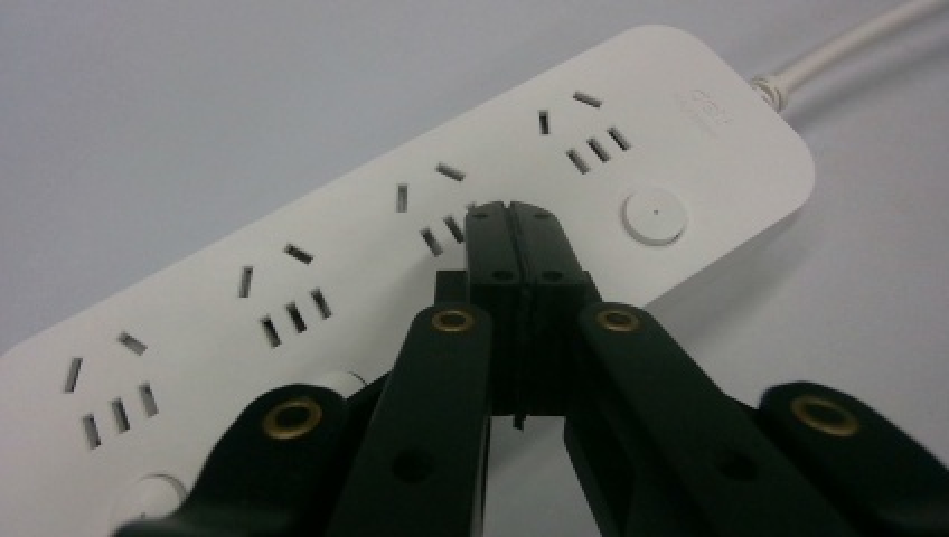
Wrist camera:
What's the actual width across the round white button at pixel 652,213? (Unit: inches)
approximately 0.6 inches
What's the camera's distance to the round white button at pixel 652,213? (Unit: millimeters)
approximately 117 millimeters
